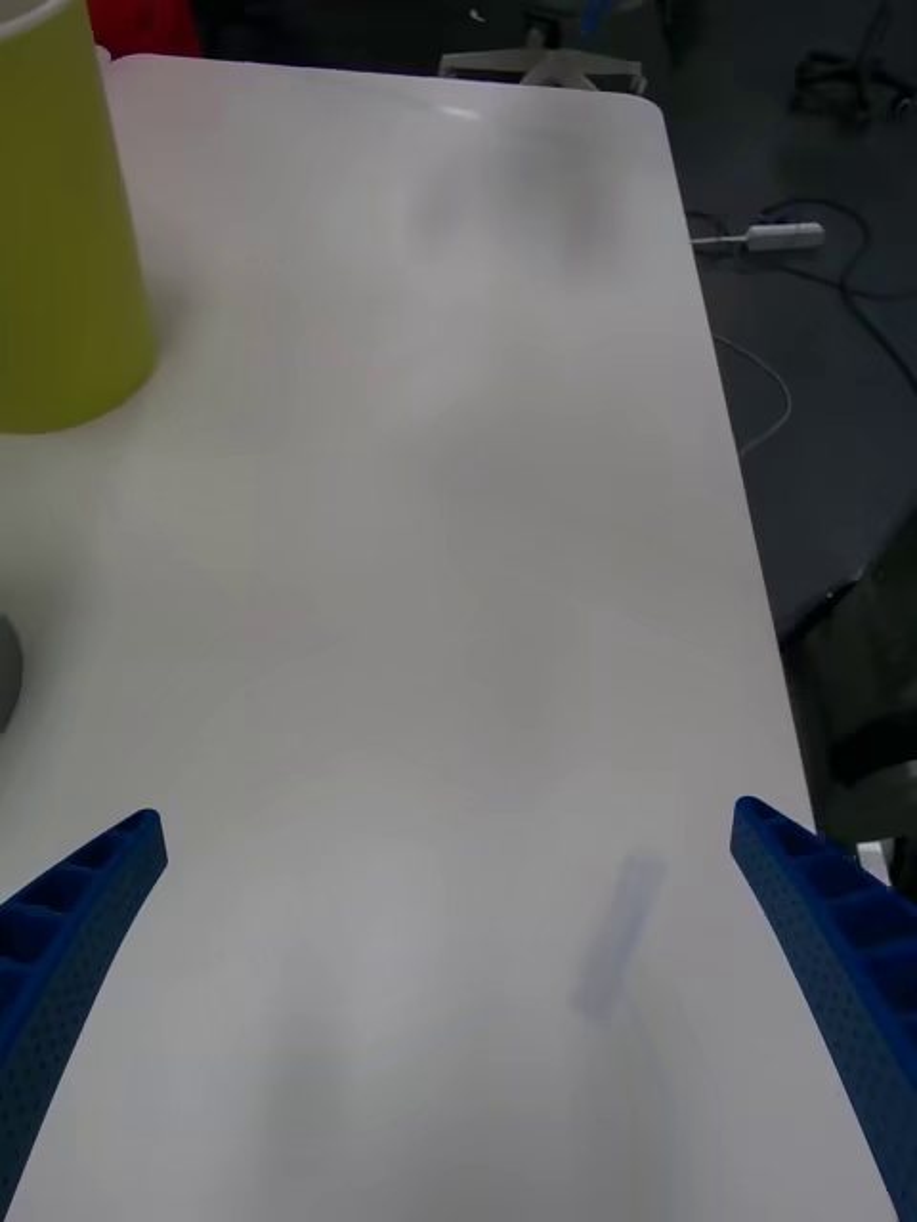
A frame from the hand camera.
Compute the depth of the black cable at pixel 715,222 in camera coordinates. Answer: Approx. 218.5 centimetres.
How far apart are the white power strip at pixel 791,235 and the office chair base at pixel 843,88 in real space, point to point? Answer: Approx. 108.1 centimetres.
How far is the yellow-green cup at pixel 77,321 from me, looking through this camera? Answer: Approx. 45.7 centimetres.
